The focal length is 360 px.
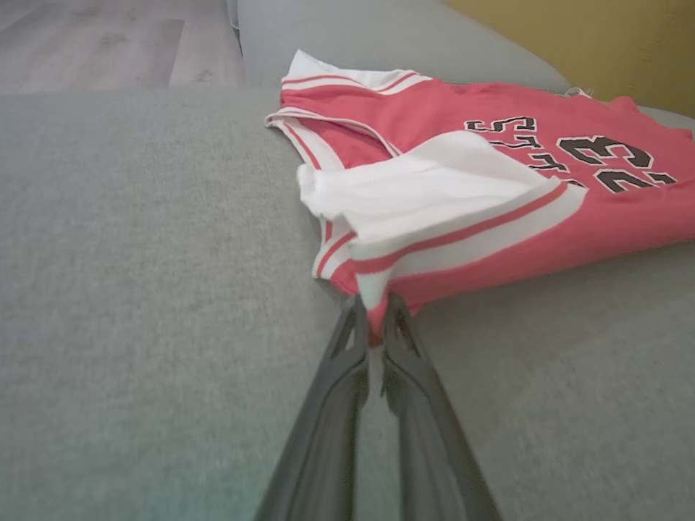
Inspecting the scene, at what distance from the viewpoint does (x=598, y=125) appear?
29.6 cm

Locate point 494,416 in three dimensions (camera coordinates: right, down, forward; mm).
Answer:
(53, 56, 121)

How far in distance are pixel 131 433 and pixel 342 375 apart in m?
0.08

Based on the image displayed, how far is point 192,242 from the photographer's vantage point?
16.2 cm

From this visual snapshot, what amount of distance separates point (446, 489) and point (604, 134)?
338 millimetres

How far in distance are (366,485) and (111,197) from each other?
175 mm

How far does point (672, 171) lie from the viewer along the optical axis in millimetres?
241

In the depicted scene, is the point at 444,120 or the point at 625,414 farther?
the point at 444,120

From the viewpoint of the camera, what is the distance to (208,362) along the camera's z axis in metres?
0.12

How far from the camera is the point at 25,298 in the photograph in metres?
0.14

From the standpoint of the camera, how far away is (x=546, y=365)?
0.444 feet

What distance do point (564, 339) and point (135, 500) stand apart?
0.16 m

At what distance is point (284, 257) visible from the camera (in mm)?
160

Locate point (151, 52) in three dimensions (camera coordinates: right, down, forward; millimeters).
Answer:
(-782, -834, 1474)

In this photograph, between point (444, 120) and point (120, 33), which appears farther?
point (120, 33)

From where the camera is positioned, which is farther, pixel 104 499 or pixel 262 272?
pixel 262 272

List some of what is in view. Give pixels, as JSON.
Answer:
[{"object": "jersey", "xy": [635, 218]}]

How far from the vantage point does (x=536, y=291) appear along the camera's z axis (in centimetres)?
16.0
